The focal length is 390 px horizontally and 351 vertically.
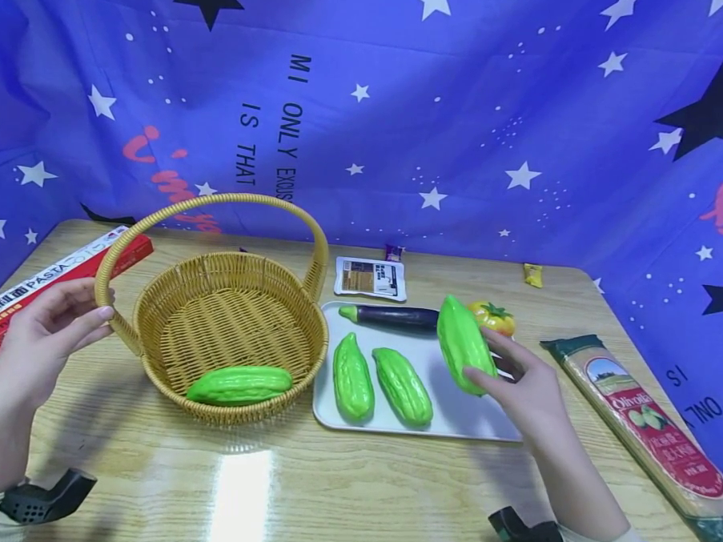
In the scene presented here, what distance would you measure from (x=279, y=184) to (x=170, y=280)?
224 millimetres

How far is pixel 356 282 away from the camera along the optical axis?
67.4 centimetres

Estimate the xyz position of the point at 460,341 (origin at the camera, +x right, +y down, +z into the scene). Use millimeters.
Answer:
(110, 87, 456)

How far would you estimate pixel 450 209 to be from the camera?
680 mm

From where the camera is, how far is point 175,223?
0.719 m

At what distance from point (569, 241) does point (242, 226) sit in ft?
1.935

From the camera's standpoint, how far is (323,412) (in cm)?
49.5

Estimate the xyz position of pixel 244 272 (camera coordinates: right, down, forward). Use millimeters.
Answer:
(-184, 2, 604)

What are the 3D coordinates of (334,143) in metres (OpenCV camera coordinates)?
(-0.037, -0.192, 0.530)

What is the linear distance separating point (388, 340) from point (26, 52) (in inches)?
25.25

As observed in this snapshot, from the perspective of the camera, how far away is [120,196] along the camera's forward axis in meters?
0.618

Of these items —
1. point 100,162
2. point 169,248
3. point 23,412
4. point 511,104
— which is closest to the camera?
point 23,412

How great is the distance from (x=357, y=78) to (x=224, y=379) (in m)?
0.423

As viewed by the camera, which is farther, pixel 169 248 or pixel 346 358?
pixel 169 248

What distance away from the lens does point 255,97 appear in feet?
1.622

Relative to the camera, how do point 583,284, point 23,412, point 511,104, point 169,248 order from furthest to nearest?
point 583,284
point 169,248
point 511,104
point 23,412

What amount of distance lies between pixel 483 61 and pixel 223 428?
559 mm

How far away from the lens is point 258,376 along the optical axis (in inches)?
18.25

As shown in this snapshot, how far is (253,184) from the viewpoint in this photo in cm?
56.6

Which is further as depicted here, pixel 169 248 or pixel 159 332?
pixel 169 248

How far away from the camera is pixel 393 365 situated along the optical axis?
0.520 meters

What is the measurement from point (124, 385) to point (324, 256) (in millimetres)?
318
